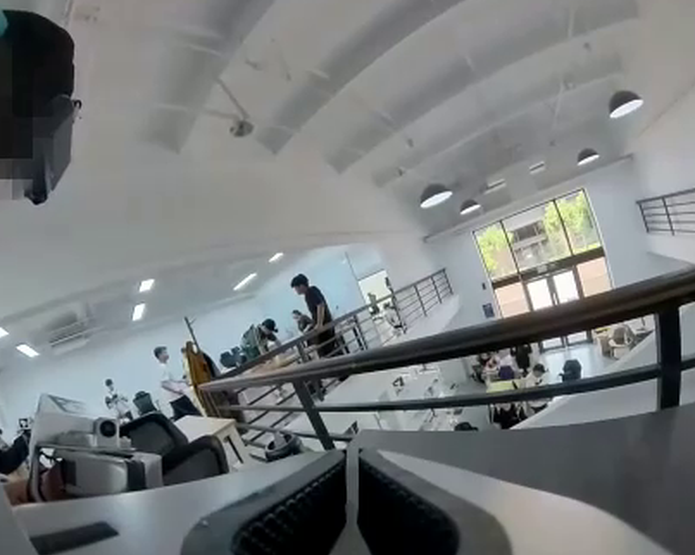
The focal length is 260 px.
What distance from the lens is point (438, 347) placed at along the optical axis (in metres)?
0.601

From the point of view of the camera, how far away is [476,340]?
541 millimetres

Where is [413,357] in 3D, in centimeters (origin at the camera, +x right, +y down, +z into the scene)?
(17.1, 20.5, 64.3)

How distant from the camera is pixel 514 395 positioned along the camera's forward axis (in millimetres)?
535

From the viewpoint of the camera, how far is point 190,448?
51.4cm

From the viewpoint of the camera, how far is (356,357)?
0.764 metres

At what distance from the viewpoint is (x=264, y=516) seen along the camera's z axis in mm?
52

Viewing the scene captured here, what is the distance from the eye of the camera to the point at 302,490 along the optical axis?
67mm

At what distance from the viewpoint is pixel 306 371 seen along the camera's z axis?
0.893m

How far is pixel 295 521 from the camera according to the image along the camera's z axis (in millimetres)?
60
